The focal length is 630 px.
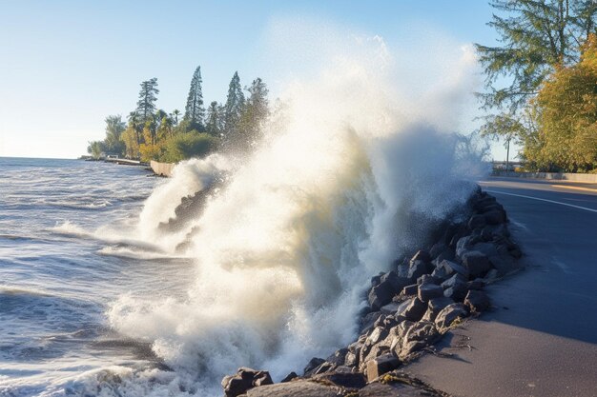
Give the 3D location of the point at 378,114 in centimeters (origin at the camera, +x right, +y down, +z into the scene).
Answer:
(160, -168, 1253)

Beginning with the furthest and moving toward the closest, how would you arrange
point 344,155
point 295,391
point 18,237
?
point 18,237, point 344,155, point 295,391

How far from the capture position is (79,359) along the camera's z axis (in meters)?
7.50

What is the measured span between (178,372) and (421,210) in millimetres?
5975

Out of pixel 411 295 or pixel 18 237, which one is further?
pixel 18 237

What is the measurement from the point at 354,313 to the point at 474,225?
3.32m

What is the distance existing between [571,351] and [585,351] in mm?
103

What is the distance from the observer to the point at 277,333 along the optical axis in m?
8.61

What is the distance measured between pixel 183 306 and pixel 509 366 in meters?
6.39

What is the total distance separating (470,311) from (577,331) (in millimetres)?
1018

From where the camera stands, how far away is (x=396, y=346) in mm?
5676

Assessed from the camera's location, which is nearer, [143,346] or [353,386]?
[353,386]

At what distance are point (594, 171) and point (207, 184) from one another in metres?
21.0

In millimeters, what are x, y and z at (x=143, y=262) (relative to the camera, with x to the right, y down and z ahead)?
(-4141, 1707, 16703)

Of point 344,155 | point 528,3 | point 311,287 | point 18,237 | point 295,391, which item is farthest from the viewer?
point 528,3

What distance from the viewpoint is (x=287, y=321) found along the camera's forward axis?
29.1 feet

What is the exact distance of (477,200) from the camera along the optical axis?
1234 centimetres

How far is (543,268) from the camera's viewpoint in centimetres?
832

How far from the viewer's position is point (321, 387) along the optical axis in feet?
14.3

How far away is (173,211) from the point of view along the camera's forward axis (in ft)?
97.0

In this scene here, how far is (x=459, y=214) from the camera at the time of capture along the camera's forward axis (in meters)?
11.6

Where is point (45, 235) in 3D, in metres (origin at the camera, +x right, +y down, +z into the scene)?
(-8.25, 1.21, 20.36)

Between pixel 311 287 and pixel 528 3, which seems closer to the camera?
pixel 311 287
